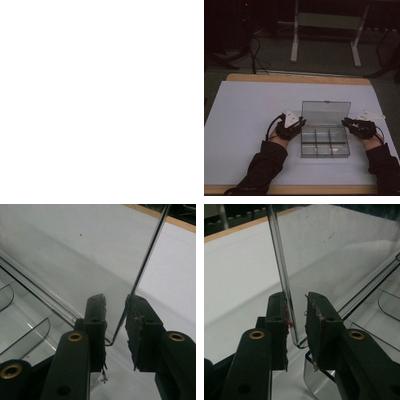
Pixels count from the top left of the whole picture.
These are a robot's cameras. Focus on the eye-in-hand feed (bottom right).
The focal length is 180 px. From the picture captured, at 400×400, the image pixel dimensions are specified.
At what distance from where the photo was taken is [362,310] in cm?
19.7

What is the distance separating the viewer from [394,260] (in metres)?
0.20

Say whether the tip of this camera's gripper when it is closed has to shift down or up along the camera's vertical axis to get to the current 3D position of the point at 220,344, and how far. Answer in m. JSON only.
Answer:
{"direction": "down", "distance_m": 0.033}

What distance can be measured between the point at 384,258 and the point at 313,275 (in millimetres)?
118

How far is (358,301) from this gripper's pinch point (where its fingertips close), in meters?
0.06

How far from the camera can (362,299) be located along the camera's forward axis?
0.15m

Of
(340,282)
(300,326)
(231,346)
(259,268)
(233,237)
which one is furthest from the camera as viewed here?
(233,237)

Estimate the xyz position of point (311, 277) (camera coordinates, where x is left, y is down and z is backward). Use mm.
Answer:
(-5, -13, -99)

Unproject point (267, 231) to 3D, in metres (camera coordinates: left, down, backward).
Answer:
(0.070, -0.143, -0.351)

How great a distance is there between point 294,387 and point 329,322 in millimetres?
90

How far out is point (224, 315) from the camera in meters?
0.19

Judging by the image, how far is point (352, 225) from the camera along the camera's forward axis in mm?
113

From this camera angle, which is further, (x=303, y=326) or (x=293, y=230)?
(x=303, y=326)

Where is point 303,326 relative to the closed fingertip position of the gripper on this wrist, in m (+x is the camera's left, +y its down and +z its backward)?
(-0.005, 0.007, 0.010)

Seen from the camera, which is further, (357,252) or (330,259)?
(357,252)

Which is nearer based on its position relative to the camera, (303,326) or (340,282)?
(303,326)

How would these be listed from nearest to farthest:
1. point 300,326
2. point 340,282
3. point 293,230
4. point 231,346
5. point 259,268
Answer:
1. point 293,230
2. point 300,326
3. point 340,282
4. point 231,346
5. point 259,268

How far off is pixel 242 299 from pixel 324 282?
0.13 m

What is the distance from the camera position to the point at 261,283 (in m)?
0.23

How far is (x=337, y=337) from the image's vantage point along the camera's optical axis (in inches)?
2.94

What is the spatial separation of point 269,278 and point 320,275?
0.479 ft

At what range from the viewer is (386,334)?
0.596 ft

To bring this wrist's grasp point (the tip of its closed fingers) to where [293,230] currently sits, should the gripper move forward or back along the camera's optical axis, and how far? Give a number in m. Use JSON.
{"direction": "back", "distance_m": 0.035}

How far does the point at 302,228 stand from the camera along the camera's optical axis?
0.08m

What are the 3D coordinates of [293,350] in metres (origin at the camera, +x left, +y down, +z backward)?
(0.008, 0.045, -0.163)

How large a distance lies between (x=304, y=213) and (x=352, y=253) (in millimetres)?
60

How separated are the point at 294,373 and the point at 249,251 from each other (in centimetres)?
22.1
